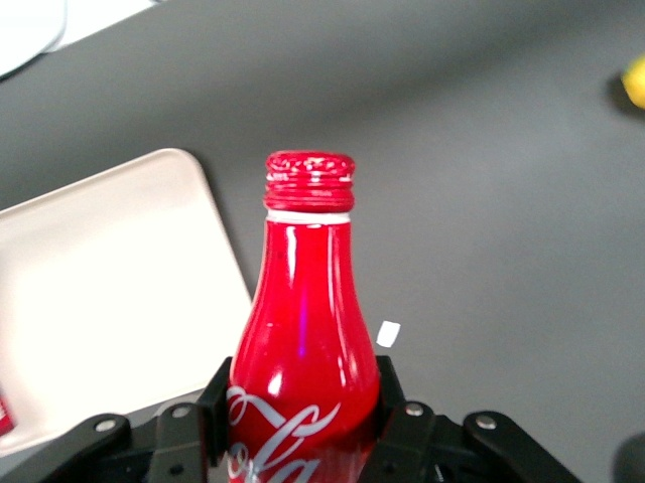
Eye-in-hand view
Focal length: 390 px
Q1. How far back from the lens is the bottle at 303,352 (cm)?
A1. 10.7

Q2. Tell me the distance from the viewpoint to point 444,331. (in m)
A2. 0.437

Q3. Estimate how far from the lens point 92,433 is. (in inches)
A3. 3.8

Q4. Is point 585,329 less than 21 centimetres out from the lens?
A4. No

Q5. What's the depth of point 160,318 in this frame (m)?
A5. 0.437

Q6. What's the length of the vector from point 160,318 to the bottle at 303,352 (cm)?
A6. 38.1

